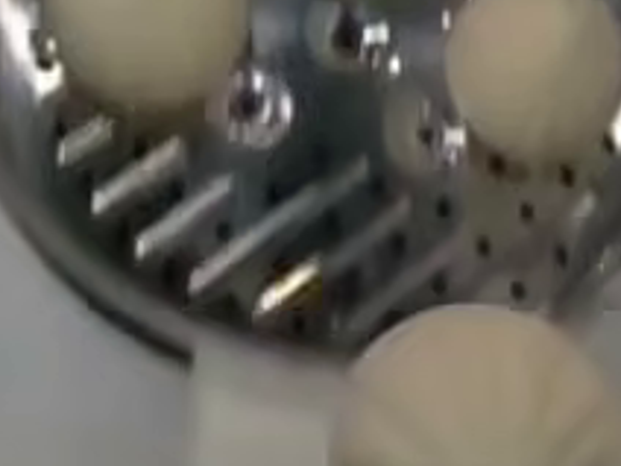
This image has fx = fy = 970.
Distance of point (77, 218) relative to point (244, 402)?
A) 0.338 meters B) 0.105 meters C) 0.607 meters D) 0.188 meters
B

Of point (352, 177) and point (244, 402), is the latter farther from the camera?
A) No B) Yes
A

Depth reading at point (103, 194)?
A) 0.178 meters B) 0.373 meters
B

What is the direct line distance between point (352, 177) and point (388, 21)?
A) 0.068 meters B) 0.095 meters C) 0.048 meters D) 0.034 meters
A

